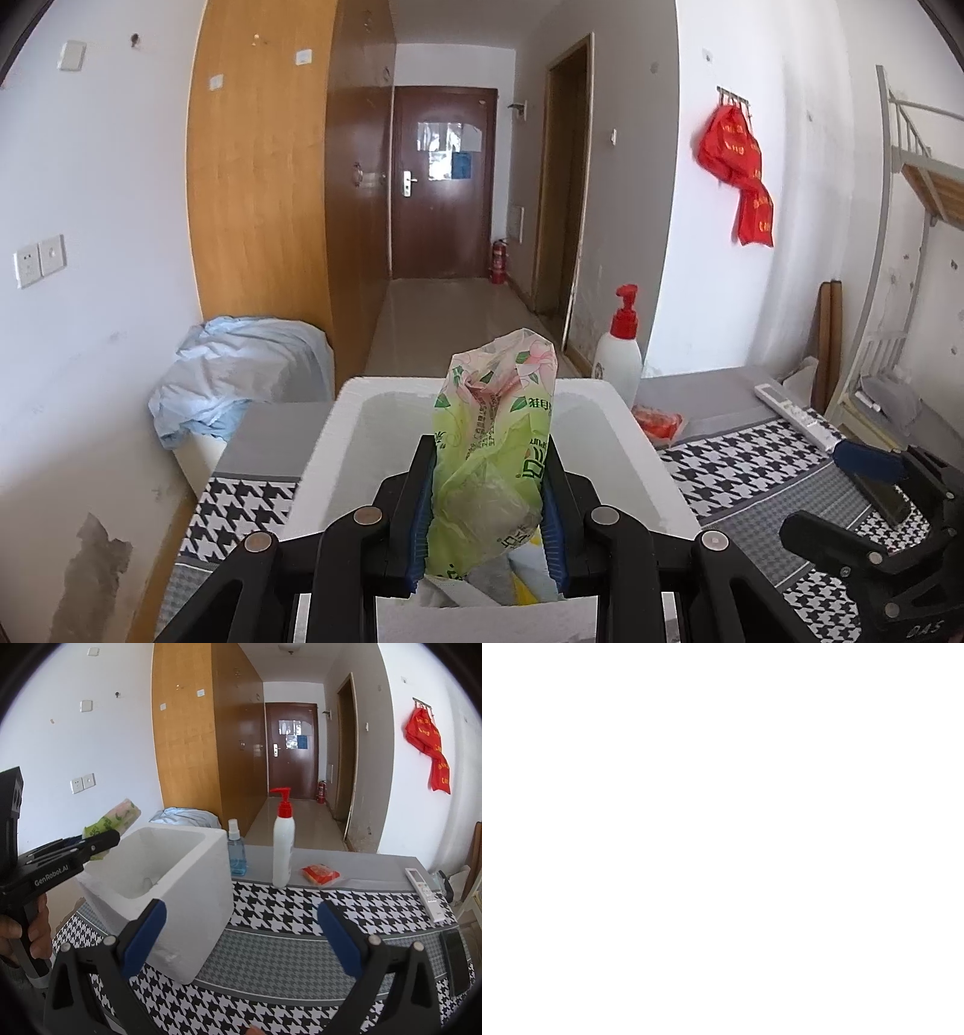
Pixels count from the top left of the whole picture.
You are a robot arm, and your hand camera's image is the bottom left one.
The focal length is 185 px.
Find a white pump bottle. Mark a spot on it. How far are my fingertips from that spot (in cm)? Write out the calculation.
Where the fingertips would meet: pixel (243, 899), depth ~ 12.9 cm
White pump bottle: pixel (283, 848), depth ~ 33.0 cm
Ahead = object depth - fingertip depth = 33.0 - 12.9 = 20.1 cm
Right of the fingertips ~ 7.5 cm
Down from the fingertips ~ -3.6 cm
Distance = sqrt(ahead**2 + right**2 + down**2) = sqrt(20.1**2 + 7.5**2 + (-3.6)**2) = 21.8 cm
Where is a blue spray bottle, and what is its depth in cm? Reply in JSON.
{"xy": [237, 851], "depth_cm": 40.0}
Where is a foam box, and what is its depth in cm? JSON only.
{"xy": [193, 914], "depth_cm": 19.5}
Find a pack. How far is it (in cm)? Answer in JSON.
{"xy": [116, 819], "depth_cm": 16.2}
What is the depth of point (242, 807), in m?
2.03
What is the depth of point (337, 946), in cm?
7.7
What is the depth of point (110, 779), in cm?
96.3
